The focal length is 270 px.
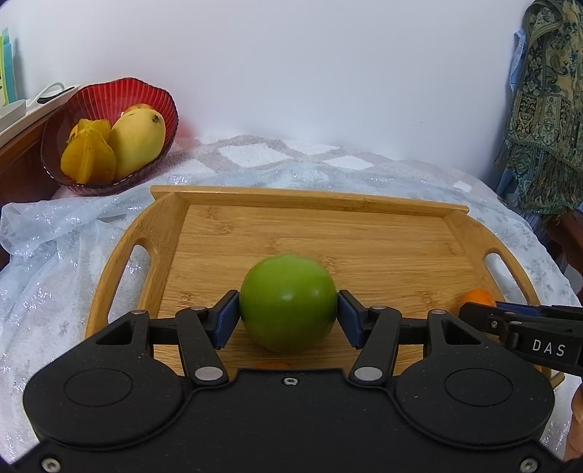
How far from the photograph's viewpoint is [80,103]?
0.305m

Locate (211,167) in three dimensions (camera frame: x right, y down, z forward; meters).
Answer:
(-0.109, -0.087, 0.364)

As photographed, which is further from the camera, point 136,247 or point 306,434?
point 136,247

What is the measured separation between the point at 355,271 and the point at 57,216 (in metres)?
0.308

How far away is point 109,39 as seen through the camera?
1.052ft

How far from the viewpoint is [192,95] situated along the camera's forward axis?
16.91 inches

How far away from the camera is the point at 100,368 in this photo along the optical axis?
0.169 ft

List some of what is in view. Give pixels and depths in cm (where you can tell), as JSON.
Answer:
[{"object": "red bowl", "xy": [109, 105], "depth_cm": 34.0}, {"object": "mango", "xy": [137, 142], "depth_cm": 27.9}, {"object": "wooden tray", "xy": [328, 233], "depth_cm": 25.9}, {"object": "green apple", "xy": [288, 303], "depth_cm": 12.4}, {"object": "patterned cloth", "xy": [543, 109]}]

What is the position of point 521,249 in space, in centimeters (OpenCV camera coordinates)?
(35.7, 3.1, 30.4)

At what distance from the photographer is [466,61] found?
0.394m

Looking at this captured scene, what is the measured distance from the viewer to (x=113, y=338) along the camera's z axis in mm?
74

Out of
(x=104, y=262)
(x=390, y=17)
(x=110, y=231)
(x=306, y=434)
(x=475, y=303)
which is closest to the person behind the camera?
(x=306, y=434)

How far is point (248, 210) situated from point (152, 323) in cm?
18.8

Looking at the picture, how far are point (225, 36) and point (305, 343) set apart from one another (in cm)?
46.5

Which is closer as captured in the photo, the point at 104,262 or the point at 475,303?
the point at 475,303

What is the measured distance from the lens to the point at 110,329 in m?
0.076

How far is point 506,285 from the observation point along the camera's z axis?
238 mm

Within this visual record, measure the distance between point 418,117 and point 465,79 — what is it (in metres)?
0.149
